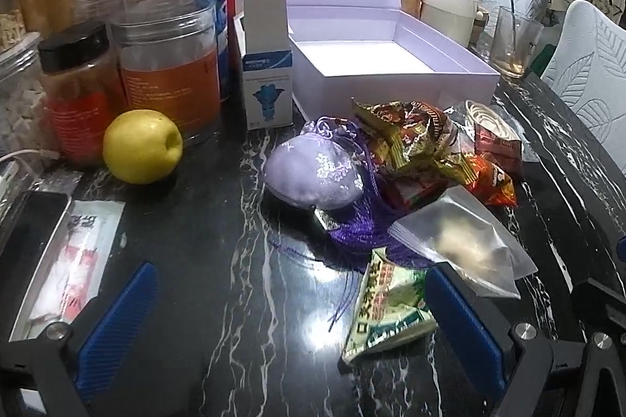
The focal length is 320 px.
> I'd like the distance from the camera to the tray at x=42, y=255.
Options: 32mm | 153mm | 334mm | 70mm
153mm
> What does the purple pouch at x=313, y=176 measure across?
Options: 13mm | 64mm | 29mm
64mm
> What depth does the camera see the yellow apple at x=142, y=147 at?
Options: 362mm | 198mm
198mm
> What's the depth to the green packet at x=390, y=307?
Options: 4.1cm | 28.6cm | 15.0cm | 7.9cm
15.0cm
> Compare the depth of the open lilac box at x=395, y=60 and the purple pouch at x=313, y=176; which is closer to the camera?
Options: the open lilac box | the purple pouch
the purple pouch
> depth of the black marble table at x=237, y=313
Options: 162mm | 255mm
162mm
